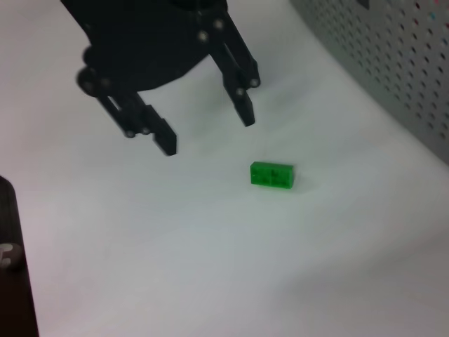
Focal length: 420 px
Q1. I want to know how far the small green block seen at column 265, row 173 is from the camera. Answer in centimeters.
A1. 32.3 cm.

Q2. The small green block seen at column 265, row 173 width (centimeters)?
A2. About 1.7 cm across.

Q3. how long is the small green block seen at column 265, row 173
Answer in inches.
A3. About 1.3 in, I think.

